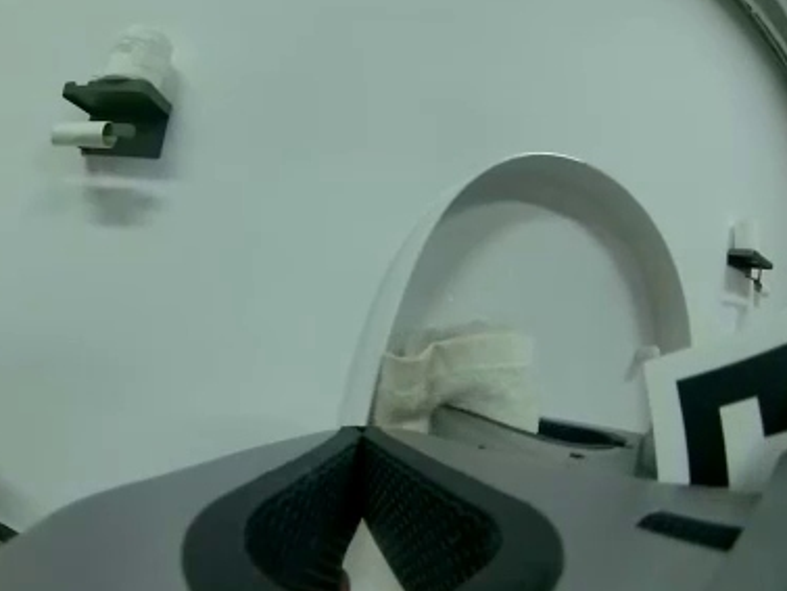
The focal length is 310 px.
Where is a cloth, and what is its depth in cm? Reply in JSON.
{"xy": [474, 368], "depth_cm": 15.1}
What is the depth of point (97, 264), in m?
0.459
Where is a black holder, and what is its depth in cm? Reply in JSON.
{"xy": [124, 101], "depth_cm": 39.1}
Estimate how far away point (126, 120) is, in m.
0.437
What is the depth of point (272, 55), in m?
0.479
